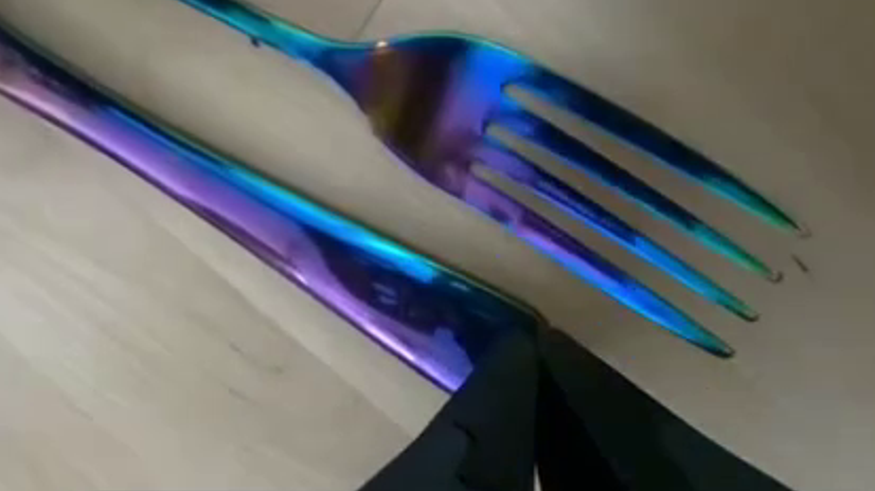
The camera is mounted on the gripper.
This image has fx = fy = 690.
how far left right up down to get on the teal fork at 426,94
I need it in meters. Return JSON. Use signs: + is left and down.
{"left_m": 0.02, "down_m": -0.04}
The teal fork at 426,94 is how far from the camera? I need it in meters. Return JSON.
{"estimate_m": 0.10}
